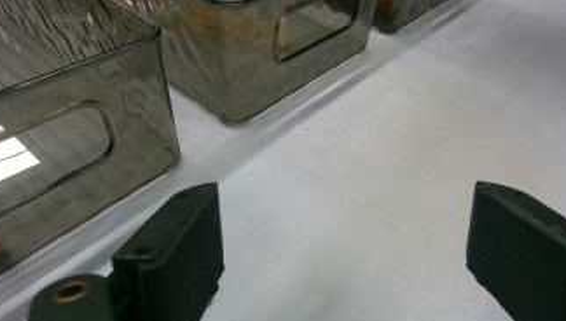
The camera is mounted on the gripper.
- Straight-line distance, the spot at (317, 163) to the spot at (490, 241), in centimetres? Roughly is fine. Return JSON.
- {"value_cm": 14}
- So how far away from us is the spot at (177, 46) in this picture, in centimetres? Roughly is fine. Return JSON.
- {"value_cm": 23}
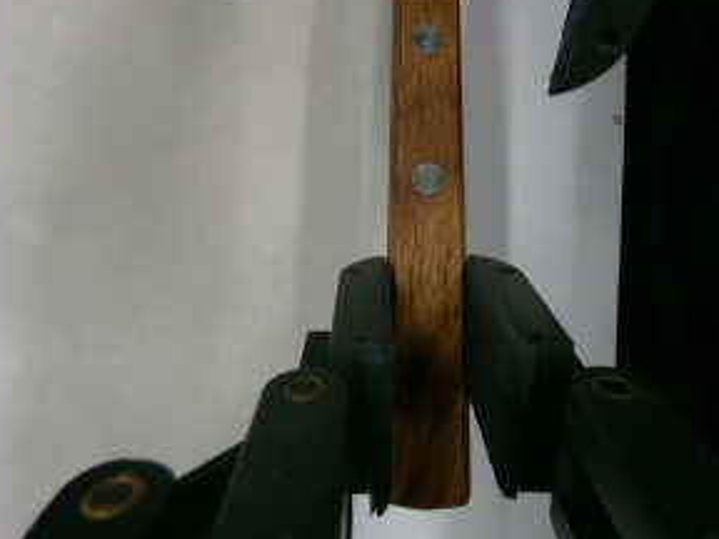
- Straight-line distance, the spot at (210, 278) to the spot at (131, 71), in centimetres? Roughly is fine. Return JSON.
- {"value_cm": 7}
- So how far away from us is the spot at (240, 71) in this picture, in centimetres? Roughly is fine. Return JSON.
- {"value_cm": 16}
